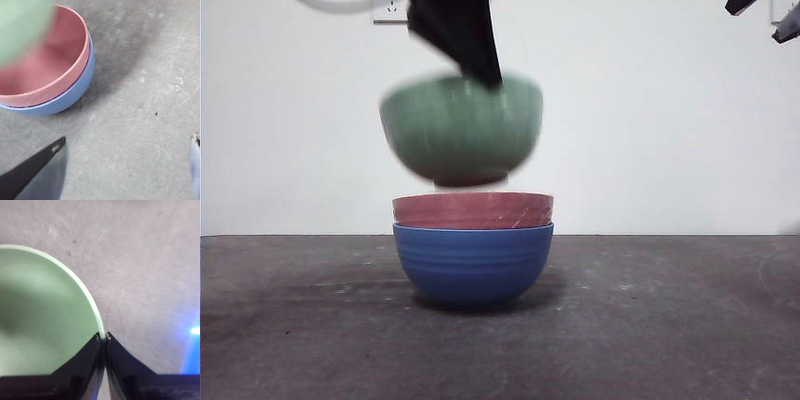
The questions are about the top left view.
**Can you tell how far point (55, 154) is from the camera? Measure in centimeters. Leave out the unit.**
11.2

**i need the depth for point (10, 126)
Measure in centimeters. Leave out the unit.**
42.3

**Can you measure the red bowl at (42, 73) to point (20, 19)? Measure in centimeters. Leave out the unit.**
17.3

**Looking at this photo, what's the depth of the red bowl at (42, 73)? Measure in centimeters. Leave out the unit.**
43.7

